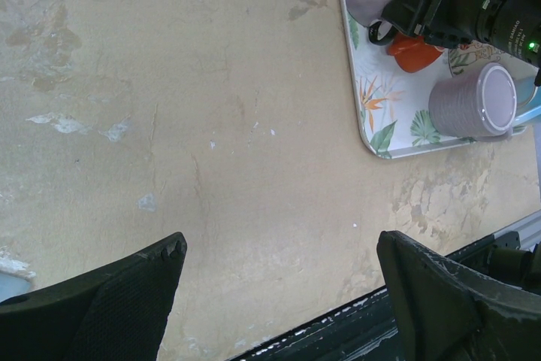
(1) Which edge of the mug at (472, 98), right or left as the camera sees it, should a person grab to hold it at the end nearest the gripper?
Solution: left
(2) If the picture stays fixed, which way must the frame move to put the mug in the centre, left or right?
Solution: right
